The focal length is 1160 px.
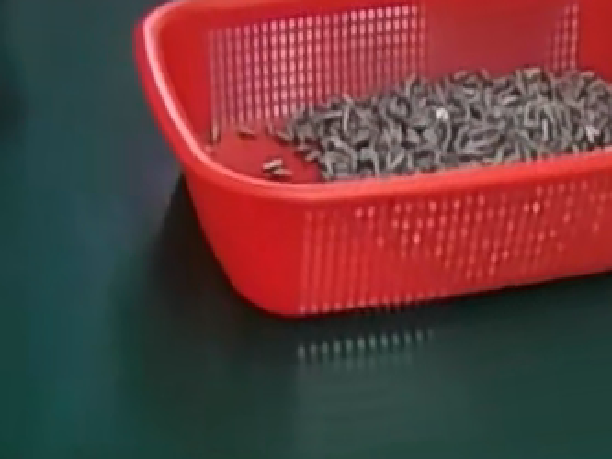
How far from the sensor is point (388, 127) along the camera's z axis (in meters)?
0.580

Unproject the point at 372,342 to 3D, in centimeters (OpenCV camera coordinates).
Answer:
(2.6, 4.5, 47.0)

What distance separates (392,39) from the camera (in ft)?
2.017

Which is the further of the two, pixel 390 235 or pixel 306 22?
pixel 306 22

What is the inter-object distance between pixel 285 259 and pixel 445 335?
0.253ft

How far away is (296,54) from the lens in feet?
1.980

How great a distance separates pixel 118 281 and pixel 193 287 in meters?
0.035

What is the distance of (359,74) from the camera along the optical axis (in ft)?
2.023

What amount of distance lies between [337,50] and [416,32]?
0.148 ft

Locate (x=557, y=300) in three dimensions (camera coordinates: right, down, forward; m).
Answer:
(0.106, 0.029, 0.493)

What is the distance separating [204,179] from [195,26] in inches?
6.84

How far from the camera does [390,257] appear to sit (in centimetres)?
45.7

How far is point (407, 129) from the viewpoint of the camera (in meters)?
0.580

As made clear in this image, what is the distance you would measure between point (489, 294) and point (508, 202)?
0.054 metres

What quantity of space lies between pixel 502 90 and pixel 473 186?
19.8 cm

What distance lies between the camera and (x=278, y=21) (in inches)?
23.14

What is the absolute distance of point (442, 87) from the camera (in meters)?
0.619

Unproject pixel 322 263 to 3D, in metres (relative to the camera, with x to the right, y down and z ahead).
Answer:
(0.006, 0.013, 0.451)

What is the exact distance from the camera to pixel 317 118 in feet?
1.962
